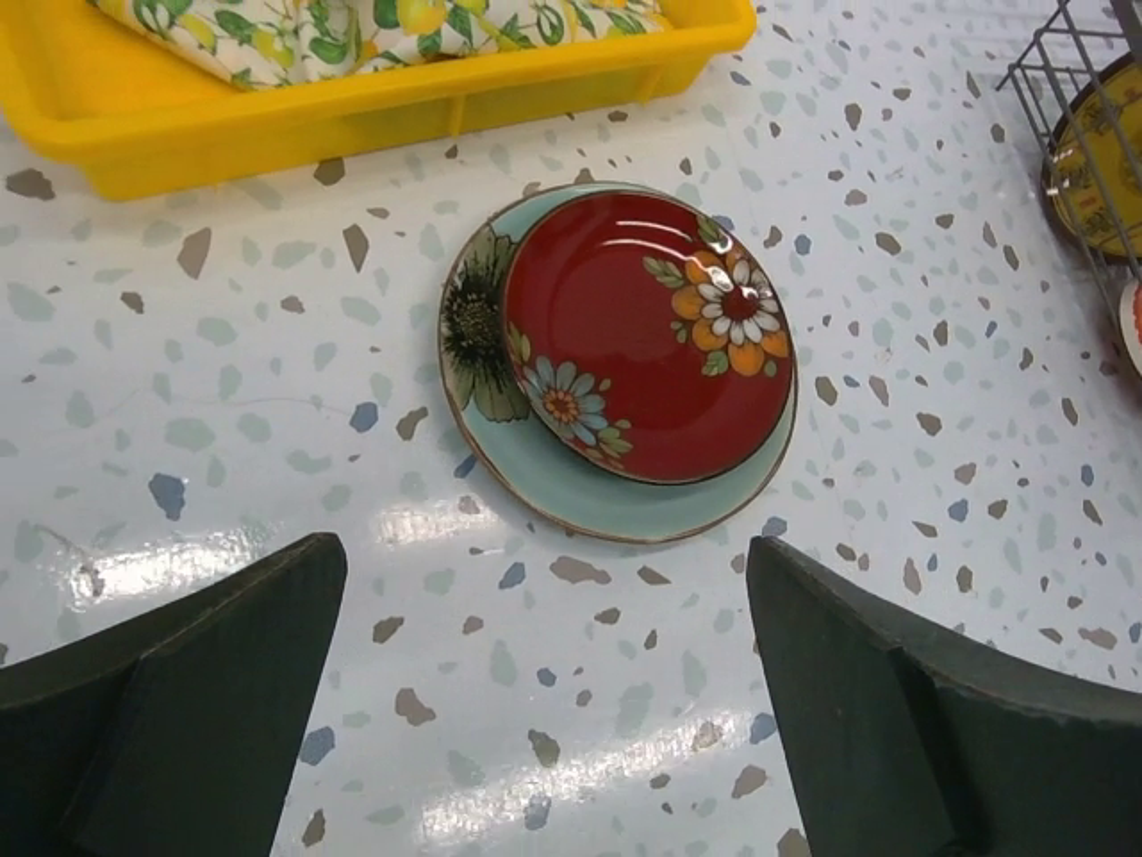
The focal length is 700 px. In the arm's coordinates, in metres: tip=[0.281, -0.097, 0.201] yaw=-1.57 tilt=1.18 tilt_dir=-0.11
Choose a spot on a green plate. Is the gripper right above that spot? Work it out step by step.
Green plate: at (600, 504)
Spot straight below the gripper: (447, 610)
Gap right in the image ≈ 0.067 m
Gap up in the image ≈ 0.050 m
Image right, in the arm's axes = (cos(yaw), sin(yaw)) = (cos(-1.57), sin(-1.57)) = (0.001, -1.000)
Image up, in the arm's axes = (-sin(yaw), cos(yaw)) = (1.000, 0.001)
Move = gap right × image right + gap up × image up = 0.067 × (0.001, -1.000) + 0.050 × (1.000, 0.001) = (0.050, -0.067) m
Target = tip + move = (0.281, -0.097) + (0.050, -0.067) = (0.331, -0.164) m
Distance to move = √(0.050² + (-0.067)²) = 0.084 m
Lined up (within 0.02 m)? 0.084 ≥ 0.02, so no
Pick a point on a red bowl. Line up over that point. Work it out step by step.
Red bowl: at (648, 331)
Spot straight below the gripper: (447, 610)
Gap right in the image ≈ 0.091 m
Gap up in the image ≈ 0.141 m
Image right, in the arm's axes = (cos(yaw), sin(yaw)) = (cos(-1.57), sin(-1.57)) = (0.001, -1.000)
Image up, in the arm's axes = (-sin(yaw), cos(yaw)) = (1.000, 0.001)
Move = gap right × image right + gap up × image up = 0.091 × (0.001, -1.000) + 0.141 × (1.000, 0.001) = (0.141, -0.091) m
Target = tip + move = (0.281, -0.097) + (0.141, -0.091) = (0.422, -0.188) m
Distance to move = √(0.141² + (-0.091)²) = 0.168 m
Already lined up (within 0.02 m)? 0.168 ≥ 0.02, so no
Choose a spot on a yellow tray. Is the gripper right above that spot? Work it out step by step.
Yellow tray: at (93, 97)
Spot straight below the gripper: (447, 610)
Gap right in the image ≈ -0.185 m
Gap up in the image ≈ 0.233 m
Image right, in the arm's axes = (cos(yaw), sin(yaw)) = (cos(-1.57), sin(-1.57)) = (0.001, -1.000)
Image up, in the arm's axes = (-sin(yaw), cos(yaw)) = (1.000, 0.001)
Move = gap right × image right + gap up × image up = -0.185 × (0.001, -1.000) + 0.233 × (1.000, 0.001) = (0.233, 0.185) m
Target = tip + move = (0.281, -0.097) + (0.233, 0.185) = (0.514, 0.088) m
Distance to move = √(0.233² + 0.185²) = 0.298 m
Lined up (within 0.02 m)? 0.298 ≥ 0.02, so no
